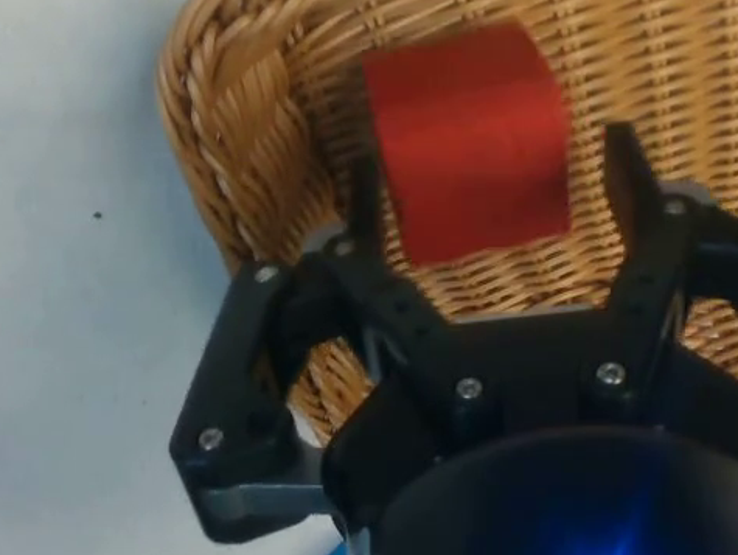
the spot at 510,286 distance to camera: 345 mm
the spot at 73,251/the spot at 244,202 closer to camera: the spot at 244,202
the spot at 22,41 z distance from camera: 297 mm
the spot at 339,151 distance from viewpoint: 309 mm
straight-line distance the spot at 165,446 to the spot at 510,286: 160 mm
